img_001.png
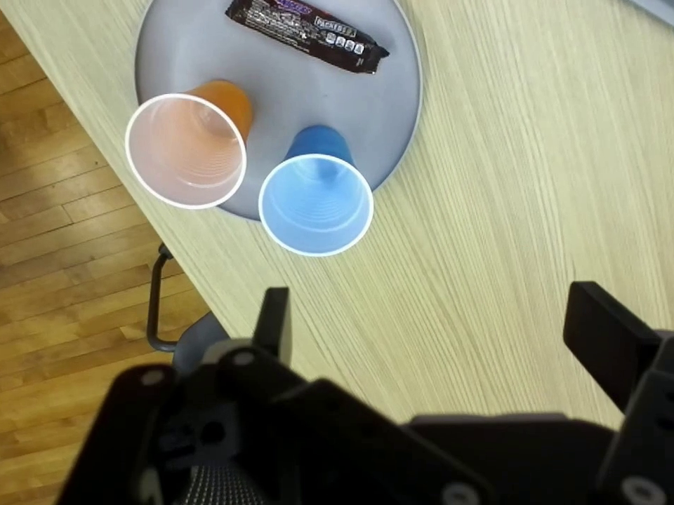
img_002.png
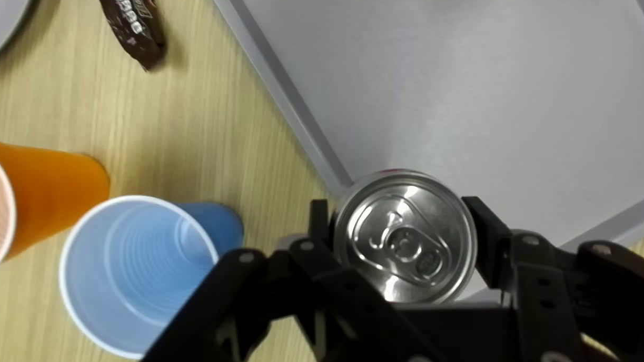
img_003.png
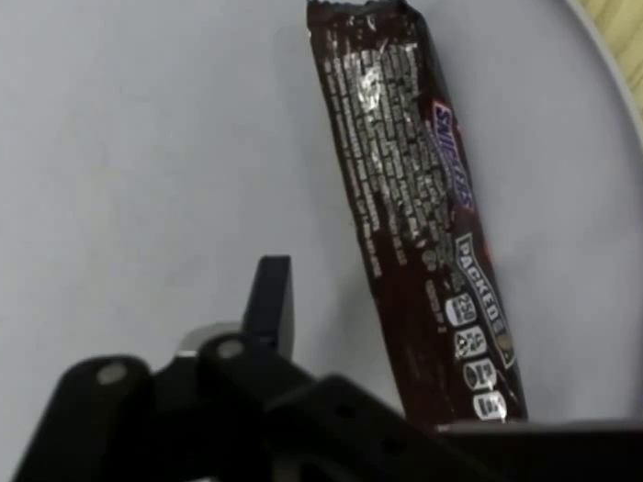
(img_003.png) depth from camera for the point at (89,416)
approx. 10.1 centimetres
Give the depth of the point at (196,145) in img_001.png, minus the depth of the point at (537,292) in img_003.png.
26.7 centimetres
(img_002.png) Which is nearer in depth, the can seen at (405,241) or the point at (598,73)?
the can seen at (405,241)
